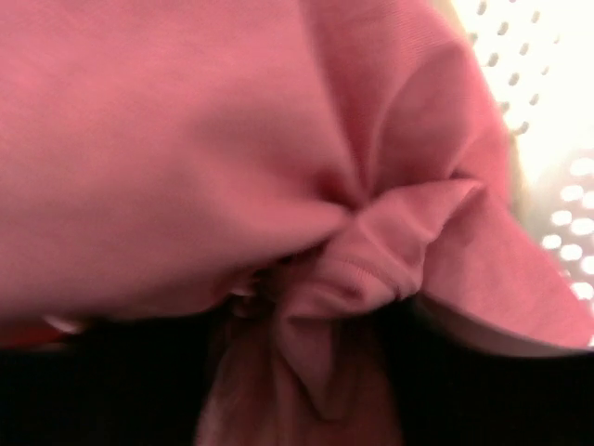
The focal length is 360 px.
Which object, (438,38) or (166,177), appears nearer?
(166,177)

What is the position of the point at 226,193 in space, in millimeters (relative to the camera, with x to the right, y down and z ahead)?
(-17, -7, 85)

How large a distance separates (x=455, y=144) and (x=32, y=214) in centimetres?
10.9

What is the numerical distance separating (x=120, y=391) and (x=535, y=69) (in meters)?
0.18

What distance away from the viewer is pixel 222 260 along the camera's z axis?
0.279ft

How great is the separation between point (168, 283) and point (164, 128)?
0.04 meters

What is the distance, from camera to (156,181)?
0.254 ft

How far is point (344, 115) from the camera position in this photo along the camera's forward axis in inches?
3.97

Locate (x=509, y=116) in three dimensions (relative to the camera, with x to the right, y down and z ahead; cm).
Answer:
(9.1, -4.8, 15.8)

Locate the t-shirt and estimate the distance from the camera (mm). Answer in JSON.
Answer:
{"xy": [187, 139], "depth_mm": 80}

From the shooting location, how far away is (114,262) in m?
0.08

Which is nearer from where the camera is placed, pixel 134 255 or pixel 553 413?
pixel 553 413

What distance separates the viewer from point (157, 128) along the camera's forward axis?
0.08m

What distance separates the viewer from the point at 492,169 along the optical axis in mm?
125

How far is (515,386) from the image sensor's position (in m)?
0.05

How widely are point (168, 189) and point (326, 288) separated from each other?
45 mm

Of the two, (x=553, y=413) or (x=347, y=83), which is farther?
(x=347, y=83)

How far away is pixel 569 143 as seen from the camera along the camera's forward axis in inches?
5.93
